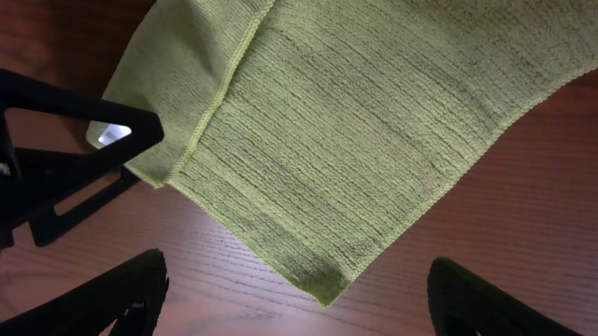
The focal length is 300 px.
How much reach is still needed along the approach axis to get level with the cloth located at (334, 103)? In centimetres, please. 12.5
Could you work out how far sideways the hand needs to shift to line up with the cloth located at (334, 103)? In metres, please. right by 0.024
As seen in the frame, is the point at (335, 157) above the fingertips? yes
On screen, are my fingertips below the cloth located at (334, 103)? yes
